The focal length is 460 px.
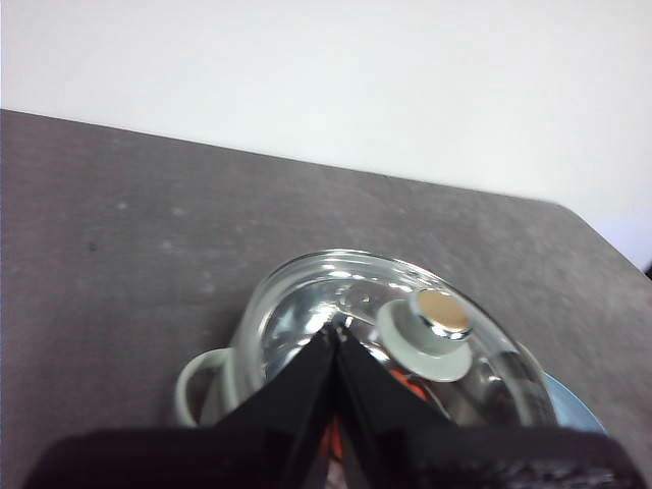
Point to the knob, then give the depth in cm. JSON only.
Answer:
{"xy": [433, 324], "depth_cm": 28.7}

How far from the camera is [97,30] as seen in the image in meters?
0.612

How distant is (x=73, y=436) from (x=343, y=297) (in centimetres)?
23.2

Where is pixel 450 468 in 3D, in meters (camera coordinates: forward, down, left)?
(0.052, 0.025, -0.013)

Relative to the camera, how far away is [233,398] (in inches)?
11.04

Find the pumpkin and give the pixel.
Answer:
(405, 382)

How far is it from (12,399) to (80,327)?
8.2 cm

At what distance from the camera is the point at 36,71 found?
0.620m

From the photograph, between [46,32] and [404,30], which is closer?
[46,32]

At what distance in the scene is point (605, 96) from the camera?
99.0 centimetres

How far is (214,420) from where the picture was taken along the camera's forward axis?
0.980ft

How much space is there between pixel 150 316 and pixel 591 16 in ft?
2.970

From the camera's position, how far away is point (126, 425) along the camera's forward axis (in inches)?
14.40

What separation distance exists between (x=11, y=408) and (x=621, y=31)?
1105mm

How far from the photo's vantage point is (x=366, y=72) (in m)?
0.778

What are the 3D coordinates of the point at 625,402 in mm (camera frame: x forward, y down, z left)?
(622, 212, -390)

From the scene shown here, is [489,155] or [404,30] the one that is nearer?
[404,30]

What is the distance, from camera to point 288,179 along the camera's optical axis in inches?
30.50

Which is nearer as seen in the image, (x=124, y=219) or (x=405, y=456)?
(x=405, y=456)
